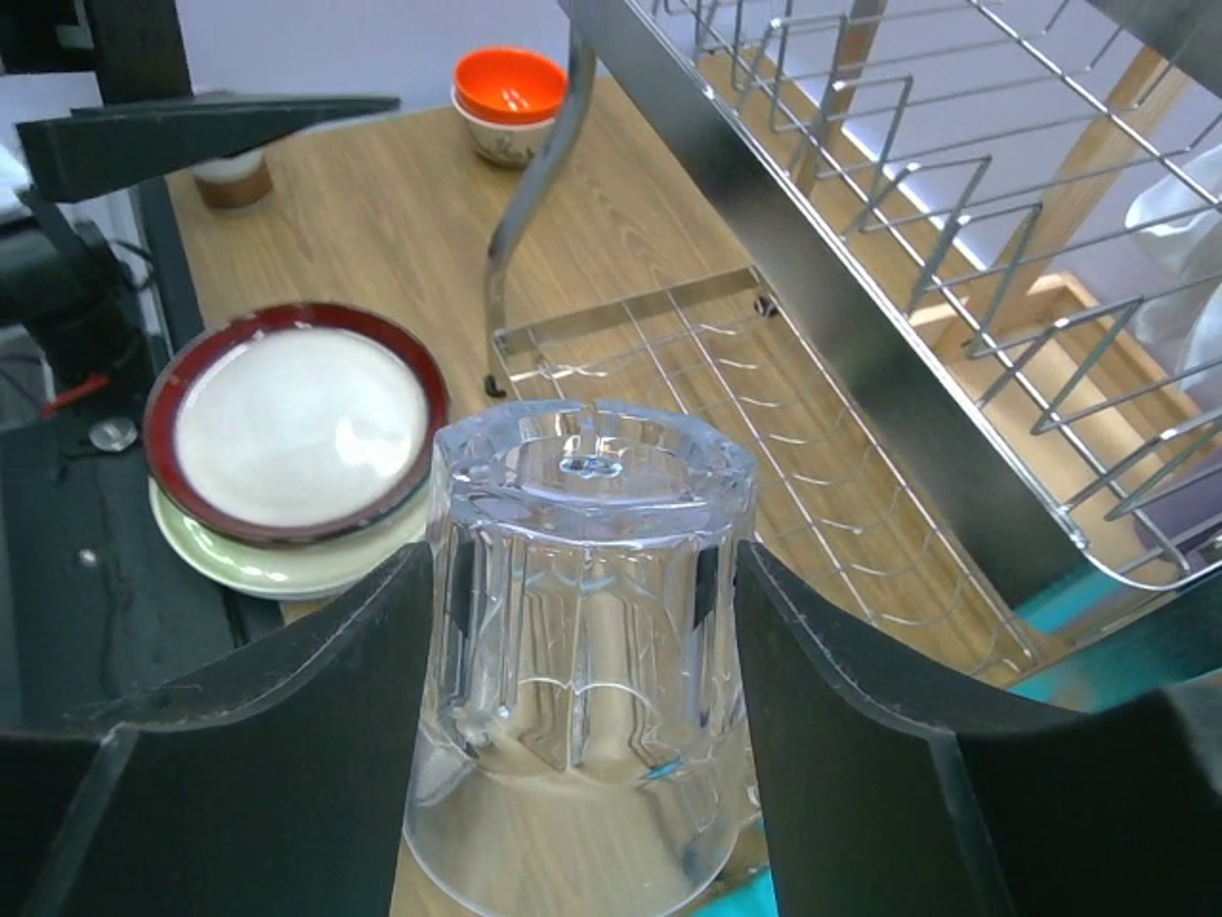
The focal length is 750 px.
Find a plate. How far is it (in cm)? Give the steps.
Location: (291, 425)
Endpoints: (146, 424), (442, 424)
Size in pixels = 442 - 146 = 296 px
Real size: about 19.8 cm
Depth = focal length * real size / size in pixels = 750 * 19.8 / 296 = 50.2 cm
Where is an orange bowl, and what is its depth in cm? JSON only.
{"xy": [506, 85], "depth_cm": 75.8}
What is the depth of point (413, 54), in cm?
81.1
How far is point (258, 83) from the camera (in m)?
0.763
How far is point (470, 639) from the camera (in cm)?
13.5
